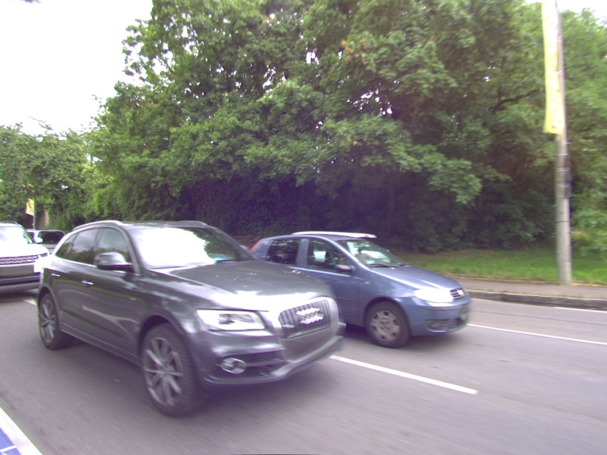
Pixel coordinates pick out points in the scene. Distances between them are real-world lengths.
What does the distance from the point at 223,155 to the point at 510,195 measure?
12448mm

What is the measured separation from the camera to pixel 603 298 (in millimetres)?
8554

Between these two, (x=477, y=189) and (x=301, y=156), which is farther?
(x=301, y=156)

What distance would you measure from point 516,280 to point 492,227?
740 centimetres

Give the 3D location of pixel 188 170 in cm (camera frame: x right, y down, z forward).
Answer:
(-582, -279, 1874)

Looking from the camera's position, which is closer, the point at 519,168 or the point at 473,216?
the point at 519,168

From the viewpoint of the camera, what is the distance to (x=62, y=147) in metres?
36.4

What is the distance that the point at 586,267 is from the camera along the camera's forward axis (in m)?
11.6

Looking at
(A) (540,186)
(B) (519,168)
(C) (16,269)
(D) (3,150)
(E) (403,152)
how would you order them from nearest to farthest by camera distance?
1. (C) (16,269)
2. (E) (403,152)
3. (B) (519,168)
4. (A) (540,186)
5. (D) (3,150)

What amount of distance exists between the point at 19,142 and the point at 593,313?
4196cm

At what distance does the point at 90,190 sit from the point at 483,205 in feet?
111

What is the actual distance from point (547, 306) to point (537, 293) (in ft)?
3.19

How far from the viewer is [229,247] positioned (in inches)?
188

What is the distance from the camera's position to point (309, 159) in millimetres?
13152

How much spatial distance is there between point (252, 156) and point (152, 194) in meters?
11.2

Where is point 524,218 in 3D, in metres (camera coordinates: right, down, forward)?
(9.58, -0.38, 17.16)

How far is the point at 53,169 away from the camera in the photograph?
34.5 metres

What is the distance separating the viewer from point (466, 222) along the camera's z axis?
16.3m

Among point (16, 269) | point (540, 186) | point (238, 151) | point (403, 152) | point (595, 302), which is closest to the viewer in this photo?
point (16, 269)

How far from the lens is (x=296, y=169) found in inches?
514

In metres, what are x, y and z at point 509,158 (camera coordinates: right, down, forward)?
(8.65, -2.82, 16.61)

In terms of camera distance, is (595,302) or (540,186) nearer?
(595,302)

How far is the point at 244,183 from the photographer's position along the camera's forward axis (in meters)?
21.1
